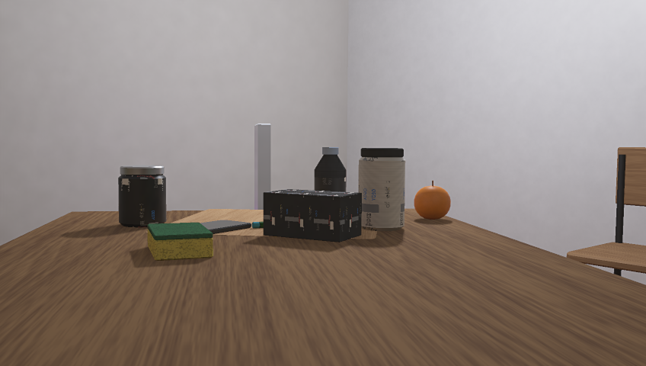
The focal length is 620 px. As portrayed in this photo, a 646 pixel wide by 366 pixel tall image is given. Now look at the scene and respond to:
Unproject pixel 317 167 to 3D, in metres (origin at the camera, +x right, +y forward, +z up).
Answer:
(-0.010, 1.131, 0.028)

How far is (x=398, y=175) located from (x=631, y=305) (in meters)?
0.488

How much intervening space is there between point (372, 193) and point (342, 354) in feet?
1.946

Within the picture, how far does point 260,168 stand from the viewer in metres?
2.289

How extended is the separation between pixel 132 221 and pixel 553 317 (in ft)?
2.356

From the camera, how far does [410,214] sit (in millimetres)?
1252

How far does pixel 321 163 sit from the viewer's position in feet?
3.695

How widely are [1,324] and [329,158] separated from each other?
0.703 meters

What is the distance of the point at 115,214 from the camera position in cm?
121.0

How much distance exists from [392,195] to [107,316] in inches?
22.85

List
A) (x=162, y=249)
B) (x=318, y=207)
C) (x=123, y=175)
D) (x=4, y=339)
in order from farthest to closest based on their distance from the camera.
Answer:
1. (x=123, y=175)
2. (x=318, y=207)
3. (x=162, y=249)
4. (x=4, y=339)

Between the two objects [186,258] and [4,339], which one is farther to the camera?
[186,258]

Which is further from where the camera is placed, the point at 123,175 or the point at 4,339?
the point at 123,175

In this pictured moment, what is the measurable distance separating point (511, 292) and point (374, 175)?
0.425 metres

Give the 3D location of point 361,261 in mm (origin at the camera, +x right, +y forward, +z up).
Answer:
(47, 766, -96)

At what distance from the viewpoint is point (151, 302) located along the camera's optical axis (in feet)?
1.854

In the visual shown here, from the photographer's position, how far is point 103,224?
1.070 meters

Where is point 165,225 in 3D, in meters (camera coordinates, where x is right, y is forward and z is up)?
(-0.213, 0.842, -0.057)

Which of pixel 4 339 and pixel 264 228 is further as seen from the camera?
pixel 264 228

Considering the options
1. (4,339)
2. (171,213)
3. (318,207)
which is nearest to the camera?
(4,339)

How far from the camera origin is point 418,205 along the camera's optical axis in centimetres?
116.0

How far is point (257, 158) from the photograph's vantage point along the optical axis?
2.285 m

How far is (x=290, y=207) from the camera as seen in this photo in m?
0.936
